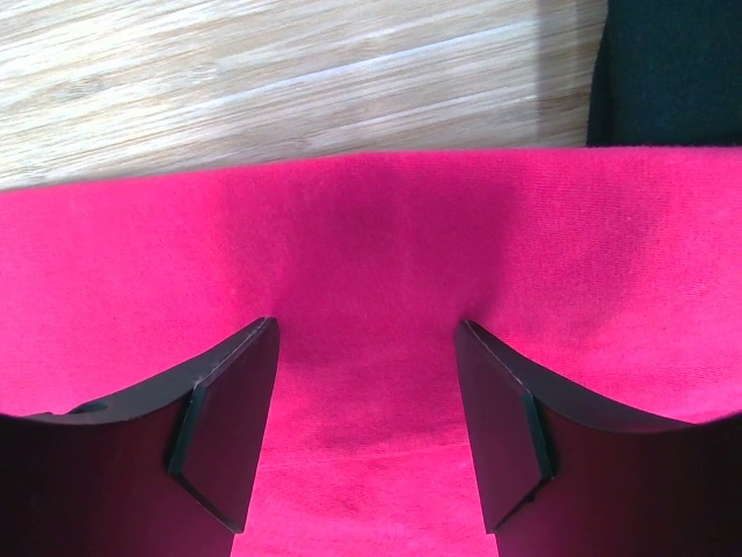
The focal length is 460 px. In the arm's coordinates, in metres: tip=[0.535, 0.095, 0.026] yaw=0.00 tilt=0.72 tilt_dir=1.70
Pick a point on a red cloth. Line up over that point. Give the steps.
Red cloth: at (596, 258)
Where the gripper would land: (365, 331)
Offset right in the image ~ 0.068 m
Offset up in the image ~ 0.027 m
Image right, in the arm's axes = (cos(yaw), sin(yaw)) = (cos(0.00), sin(0.00)) = (1.000, 0.000)
Image up, in the arm's axes = (-sin(yaw), cos(yaw)) = (0.000, 1.000)
Move = offset right * image right + offset up * image up = 0.068 * (1.000, 0.000) + 0.027 * (0.000, 1.000) = (0.068, 0.027) m
New position = tip + move = (0.535, 0.095) + (0.068, 0.027) = (0.603, 0.122) m
Length of the move = sqrt(0.068**2 + 0.027**2) = 0.073 m
Lined up before moving (within 0.02 m)? 0.073 >= 0.02, so no
